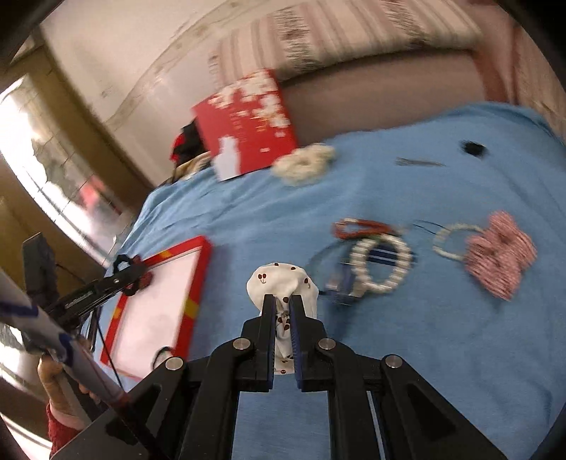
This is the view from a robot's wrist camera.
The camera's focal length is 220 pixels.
How far is the box seen at (x=196, y=283) from me, looking through this camera? I need it in inches. Digits only.
Answer: 12.4
Depth estimate for the surface at (x=330, y=67), please. I need it in inches. Digits only.
Answer: 14.9
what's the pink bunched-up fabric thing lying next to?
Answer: it's next to a thin cream-colored ring.
How far is the thin hair clip seen at (x=419, y=162) from where the picture was taken? I need it in inches. Digits only.
Answer: 11.0
Which is further off, the surface at (x=299, y=110) or the surface at (x=254, y=266)?
Answer: surface at (x=299, y=110)
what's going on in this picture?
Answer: a gripper is reaching over a blue cloth scattered with hair accessories, with a red patterned box and an open red-edged white box nearby.
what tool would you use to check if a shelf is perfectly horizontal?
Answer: a spirit level
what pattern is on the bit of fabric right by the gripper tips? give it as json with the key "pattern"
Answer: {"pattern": "dark dots on a white background"}
